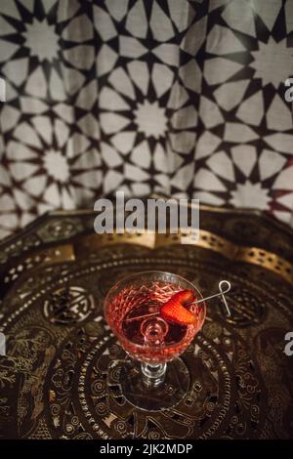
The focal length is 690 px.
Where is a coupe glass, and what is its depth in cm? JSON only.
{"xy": [151, 338], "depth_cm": 64.7}
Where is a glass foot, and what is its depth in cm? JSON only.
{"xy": [154, 391], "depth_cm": 63.7}
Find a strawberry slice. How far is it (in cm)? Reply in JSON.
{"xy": [179, 309], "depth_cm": 63.2}
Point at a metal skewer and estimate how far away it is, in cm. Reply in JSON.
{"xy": [196, 302], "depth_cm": 63.6}
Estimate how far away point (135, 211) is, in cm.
83.4
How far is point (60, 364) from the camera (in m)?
0.655
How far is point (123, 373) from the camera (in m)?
0.652
